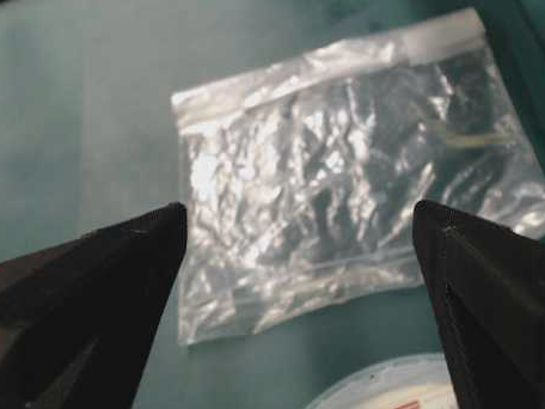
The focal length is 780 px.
- Please report the distance between the lens and the spot at (x=190, y=200).
- 19.7 inches
- Is the spot at (x=269, y=319) nearer the camera than the spot at (x=540, y=400) is? Reply YES or NO.
- NO
- Does the spot at (x=369, y=298) sit beyond the 40 inches mark from the camera? Reply YES or NO.
- NO
- What's the distance from my viewpoint to the spot at (x=257, y=2)?
- 23.5 inches
- how far between the spot at (x=190, y=200) and the spot at (x=269, y=319)
- 4.2 inches
